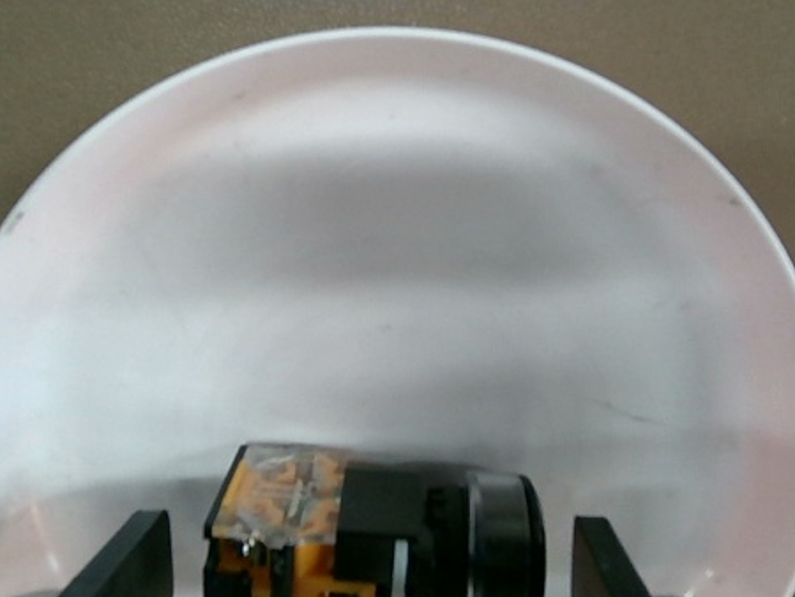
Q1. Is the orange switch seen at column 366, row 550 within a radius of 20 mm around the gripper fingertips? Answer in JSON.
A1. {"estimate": false}

